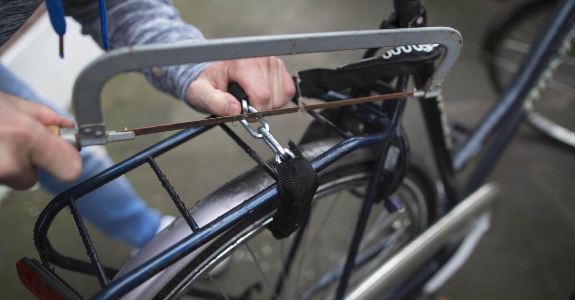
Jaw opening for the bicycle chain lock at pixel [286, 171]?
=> about 3.4 cm
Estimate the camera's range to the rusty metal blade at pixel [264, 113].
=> about 49.6 cm
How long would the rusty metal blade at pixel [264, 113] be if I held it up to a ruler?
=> about 28.8 cm
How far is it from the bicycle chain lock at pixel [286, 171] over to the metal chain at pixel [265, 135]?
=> about 4.7 cm
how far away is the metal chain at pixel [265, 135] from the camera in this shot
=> about 49.4 cm
